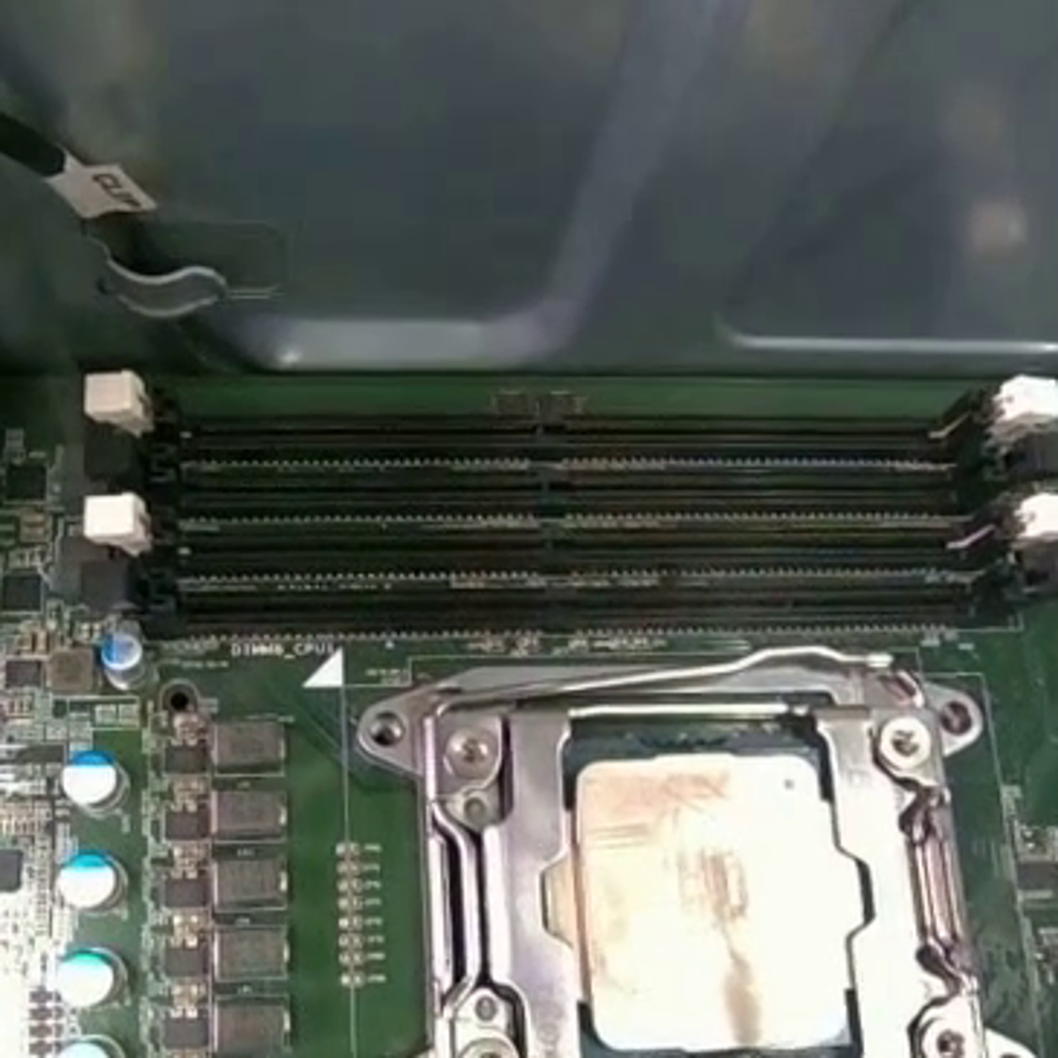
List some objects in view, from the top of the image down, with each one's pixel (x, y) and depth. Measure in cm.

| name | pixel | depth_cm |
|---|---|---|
| black RAM slot | [300, 557] | 18.4 |
| black RAM slot | [789, 601] | 19.1 |
| blue capacitor | [123, 659] | 17.2 |
| blue capacitor | [94, 781] | 16.8 |
| blue capacitor | [91, 879] | 16.4 |
| blue capacitor | [91, 978] | 16.1 |

